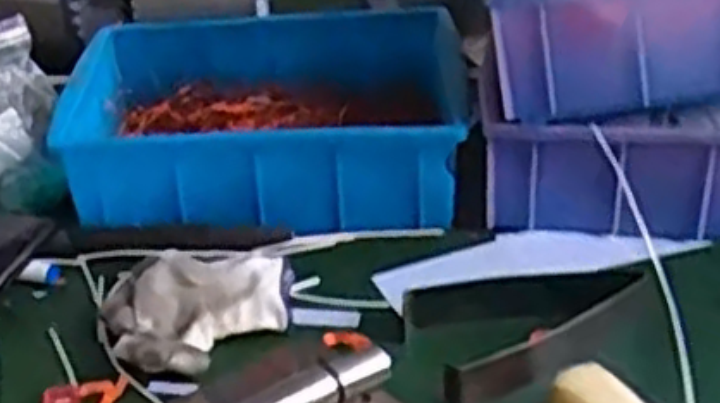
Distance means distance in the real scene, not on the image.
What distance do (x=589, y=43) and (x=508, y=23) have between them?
0.169 ft

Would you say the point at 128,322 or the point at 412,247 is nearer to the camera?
the point at 128,322

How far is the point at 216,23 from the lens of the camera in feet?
3.006

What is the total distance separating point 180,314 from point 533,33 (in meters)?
0.284

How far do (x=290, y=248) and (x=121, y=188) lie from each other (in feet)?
0.419

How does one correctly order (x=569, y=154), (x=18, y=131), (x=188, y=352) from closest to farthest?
(x=188, y=352) → (x=569, y=154) → (x=18, y=131)

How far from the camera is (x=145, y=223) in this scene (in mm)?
776

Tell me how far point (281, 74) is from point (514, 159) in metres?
0.262

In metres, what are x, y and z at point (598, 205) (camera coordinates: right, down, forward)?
(0.161, 0.003, 0.750)

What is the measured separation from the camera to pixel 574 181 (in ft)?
2.435

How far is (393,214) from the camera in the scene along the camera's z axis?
0.773m

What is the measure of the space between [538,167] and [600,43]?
0.312 ft

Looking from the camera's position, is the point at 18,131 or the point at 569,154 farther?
the point at 18,131

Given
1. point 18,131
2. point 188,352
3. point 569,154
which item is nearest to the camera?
point 188,352

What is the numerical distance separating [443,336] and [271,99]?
317 millimetres

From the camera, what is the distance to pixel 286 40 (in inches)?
36.30

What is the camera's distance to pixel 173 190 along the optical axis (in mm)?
765

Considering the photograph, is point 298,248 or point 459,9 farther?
point 459,9

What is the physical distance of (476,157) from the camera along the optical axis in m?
0.785

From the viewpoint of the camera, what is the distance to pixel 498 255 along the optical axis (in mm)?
756

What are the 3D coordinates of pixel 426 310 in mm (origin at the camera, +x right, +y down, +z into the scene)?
(41, 67, 669)

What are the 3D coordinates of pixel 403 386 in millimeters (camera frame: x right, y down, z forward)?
(27, 112, 658)

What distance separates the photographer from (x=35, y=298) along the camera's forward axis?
0.736m
